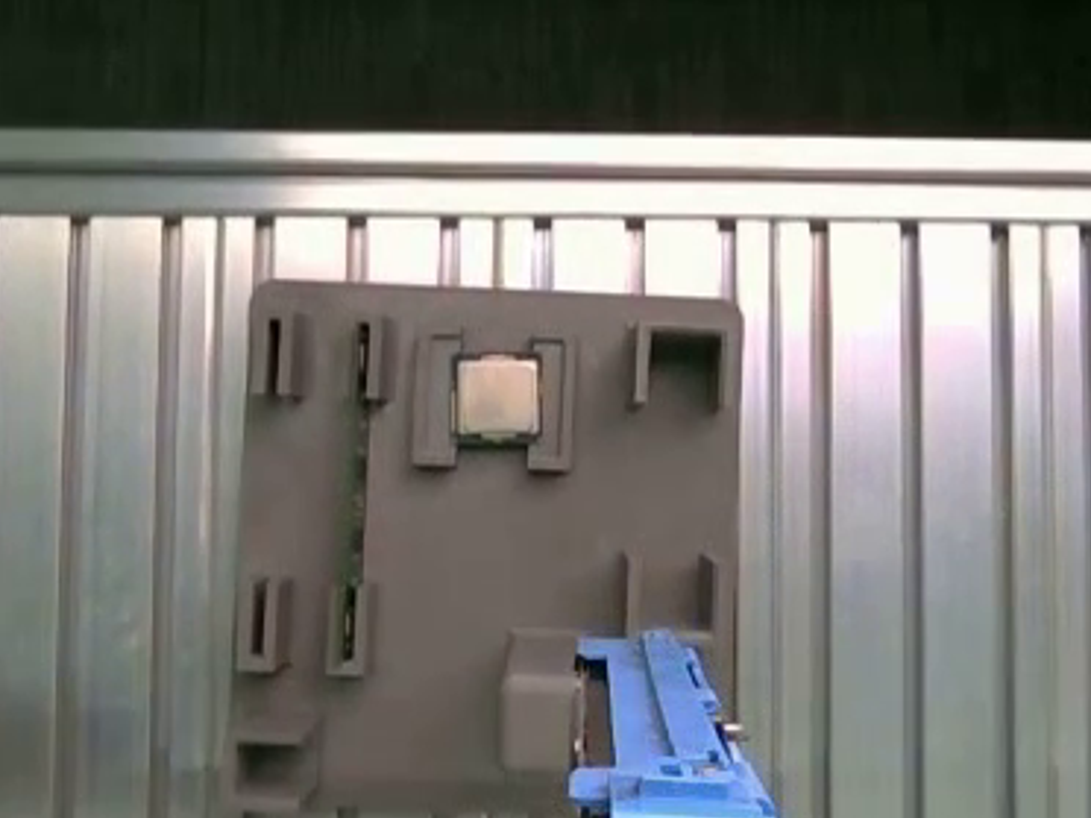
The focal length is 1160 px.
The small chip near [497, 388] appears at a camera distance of 472 millimetres.
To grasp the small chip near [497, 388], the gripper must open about 33 millimetres.
